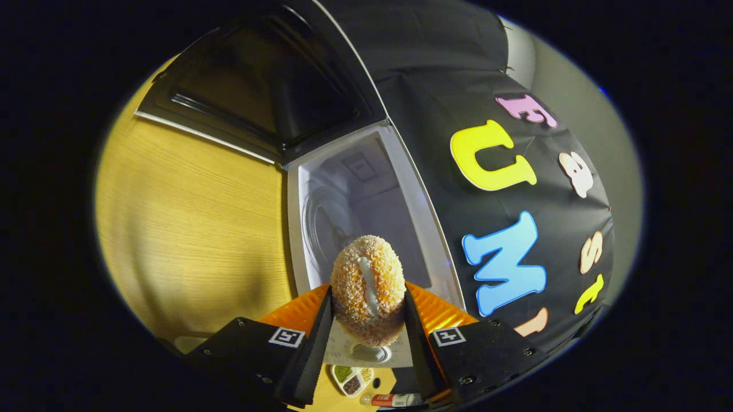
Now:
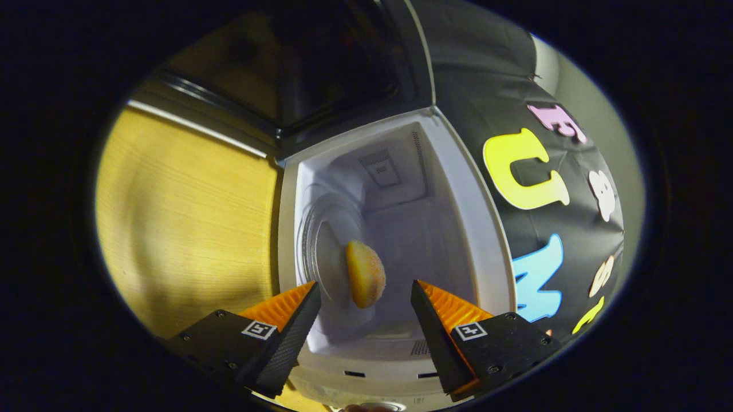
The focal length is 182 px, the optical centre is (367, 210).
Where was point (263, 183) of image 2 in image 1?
[273, 182]
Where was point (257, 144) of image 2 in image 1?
[266, 154]
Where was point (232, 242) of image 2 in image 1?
[253, 228]
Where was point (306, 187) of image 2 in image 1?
[305, 183]
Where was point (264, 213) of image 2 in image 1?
[274, 206]
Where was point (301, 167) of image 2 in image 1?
[300, 169]
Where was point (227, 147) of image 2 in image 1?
[239, 156]
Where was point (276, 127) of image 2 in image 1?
[281, 141]
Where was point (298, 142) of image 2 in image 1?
[296, 152]
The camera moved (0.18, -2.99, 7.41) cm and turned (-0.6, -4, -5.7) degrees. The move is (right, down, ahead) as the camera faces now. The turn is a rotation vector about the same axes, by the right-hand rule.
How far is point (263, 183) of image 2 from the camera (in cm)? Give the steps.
Same point in image 1: (273, 182)
Lens distortion: too large to triangulate
Depth by eye ≈ 22.5 cm
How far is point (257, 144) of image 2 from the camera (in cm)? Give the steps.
Same point in image 1: (266, 154)
Lens distortion: too large to triangulate
Depth by eye ≈ 19.5 cm
